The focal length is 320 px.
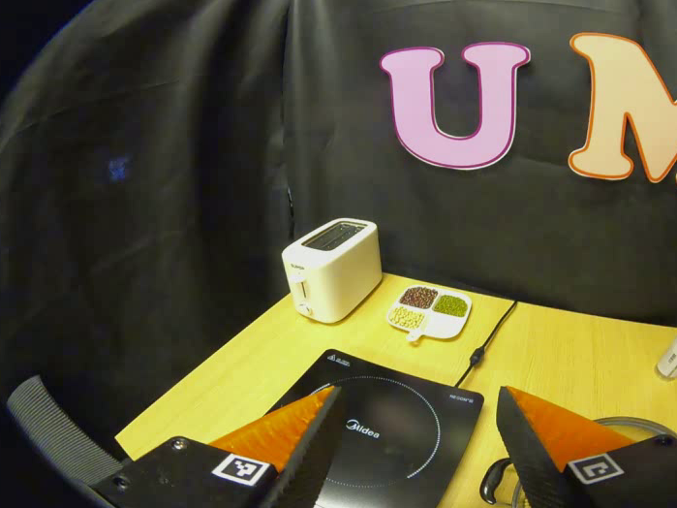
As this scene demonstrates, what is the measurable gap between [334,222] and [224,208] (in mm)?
271

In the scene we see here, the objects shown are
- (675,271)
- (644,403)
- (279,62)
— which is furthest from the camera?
(279,62)

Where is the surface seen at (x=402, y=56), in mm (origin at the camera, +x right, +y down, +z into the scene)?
(99, -472, 519)

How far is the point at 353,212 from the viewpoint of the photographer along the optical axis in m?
0.782

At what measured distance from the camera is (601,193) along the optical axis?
0.404 m

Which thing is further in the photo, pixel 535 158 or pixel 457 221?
pixel 457 221

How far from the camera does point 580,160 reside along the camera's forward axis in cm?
40.4

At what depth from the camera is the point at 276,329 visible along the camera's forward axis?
0.611 meters

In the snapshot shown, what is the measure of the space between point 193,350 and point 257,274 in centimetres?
29.0

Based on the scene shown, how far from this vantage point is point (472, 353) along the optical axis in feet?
1.562

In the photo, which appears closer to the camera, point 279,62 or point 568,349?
point 568,349

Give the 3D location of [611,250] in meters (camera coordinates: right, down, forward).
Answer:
(0.530, -0.011, 0.433)

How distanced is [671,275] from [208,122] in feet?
3.536

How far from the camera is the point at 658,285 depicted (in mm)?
379

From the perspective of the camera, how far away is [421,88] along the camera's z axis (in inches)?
20.97

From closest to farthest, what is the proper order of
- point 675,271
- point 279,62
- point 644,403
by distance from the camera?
point 644,403 < point 675,271 < point 279,62

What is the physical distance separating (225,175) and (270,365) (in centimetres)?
47.7

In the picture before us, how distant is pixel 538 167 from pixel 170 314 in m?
0.860

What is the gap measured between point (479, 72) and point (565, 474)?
0.641 metres

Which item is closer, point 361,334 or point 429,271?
point 361,334

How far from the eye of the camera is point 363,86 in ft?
1.991

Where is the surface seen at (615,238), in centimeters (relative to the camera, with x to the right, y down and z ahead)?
(52.7, -3.8, 41.9)

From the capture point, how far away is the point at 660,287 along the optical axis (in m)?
0.377
